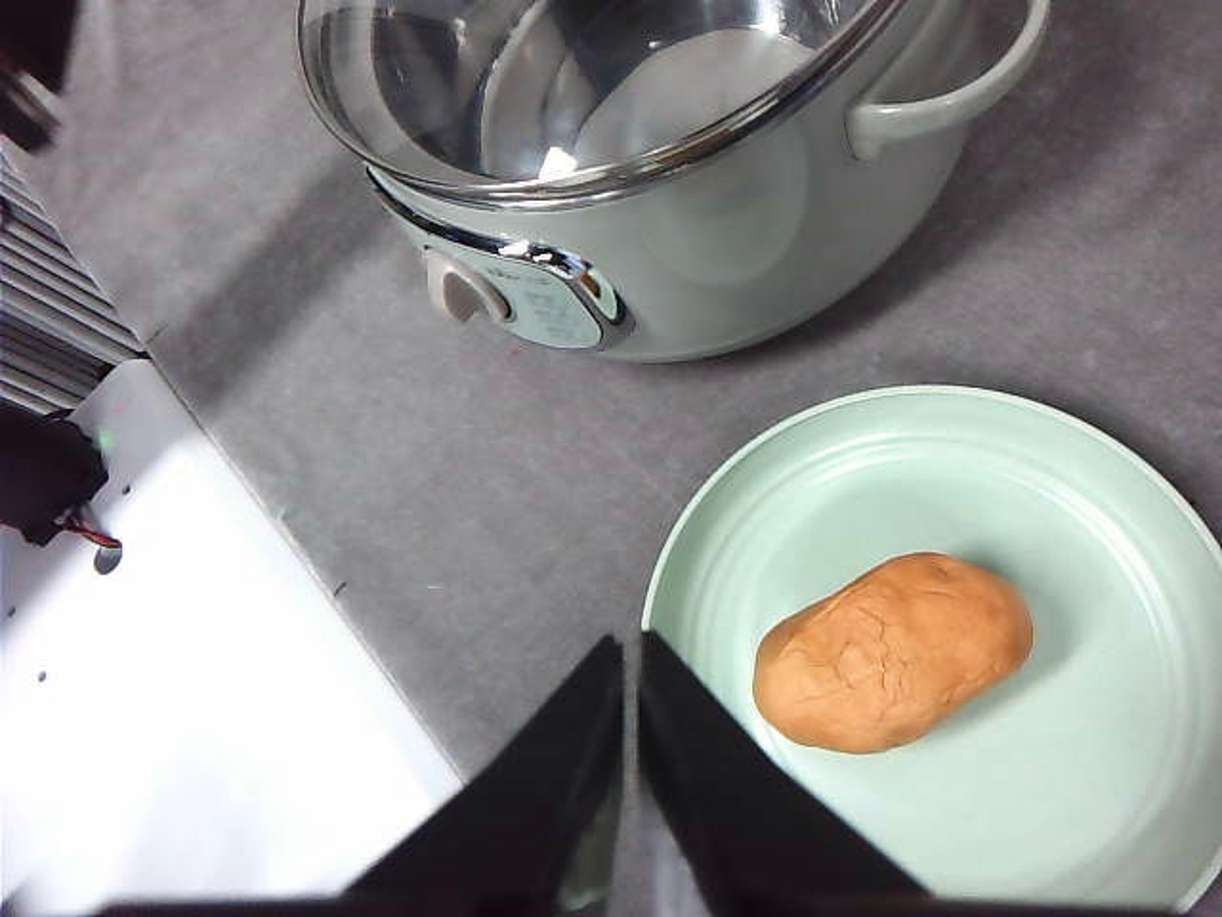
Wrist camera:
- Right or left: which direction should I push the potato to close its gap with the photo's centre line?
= left
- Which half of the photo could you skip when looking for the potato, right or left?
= left
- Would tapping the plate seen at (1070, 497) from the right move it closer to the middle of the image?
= yes
